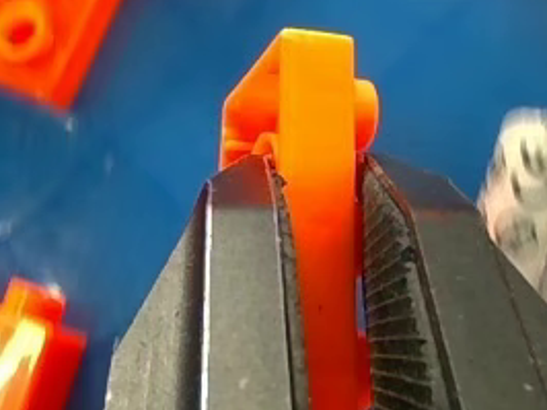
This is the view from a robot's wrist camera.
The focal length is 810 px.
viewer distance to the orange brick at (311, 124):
100 mm
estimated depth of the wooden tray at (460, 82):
no wooden tray visible
